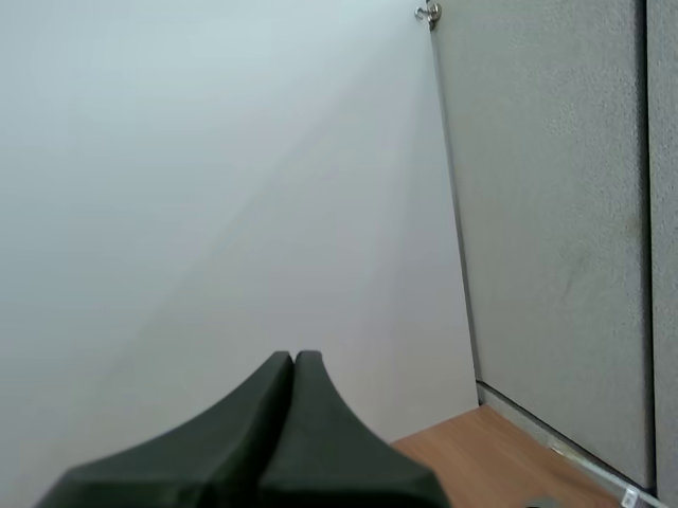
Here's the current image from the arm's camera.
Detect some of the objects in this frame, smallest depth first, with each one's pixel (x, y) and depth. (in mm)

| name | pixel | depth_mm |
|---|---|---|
| gray object | [543, 111] | 439 |
| white board | [192, 193] | 495 |

